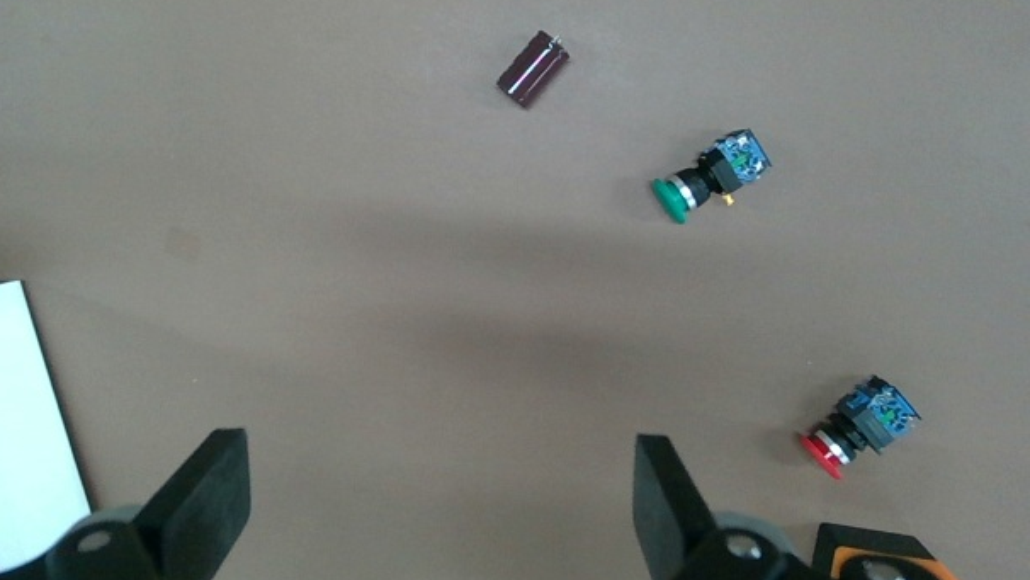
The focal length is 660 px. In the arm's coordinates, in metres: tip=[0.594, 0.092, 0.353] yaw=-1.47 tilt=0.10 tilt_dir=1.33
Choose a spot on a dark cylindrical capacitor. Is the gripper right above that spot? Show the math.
Dark cylindrical capacitor: at (537, 65)
Spot straight below the gripper: (517, 247)
Gap right in the picture ~ 0.018 m
Gap up in the picture ~ 0.137 m
Picture right, in the arm's axes = (cos(yaw), sin(yaw)) = (cos(-1.47), sin(-1.47)) = (0.101, -0.995)
Picture up, in the arm's axes = (-sin(yaw), cos(yaw)) = (0.995, 0.101)
Move = gap right * picture right + gap up * picture up = 0.018 * (0.101, -0.995) + 0.137 * (0.995, 0.101) = (0.138, -0.004) m
New position = tip + move = (0.594, 0.092) + (0.138, -0.004) = (0.732, 0.088) m
Length of the move = sqrt(0.138**2 + (-0.004)**2) = 0.138 m
Lined up (within 0.02 m)? 0.138 >= 0.02, so no
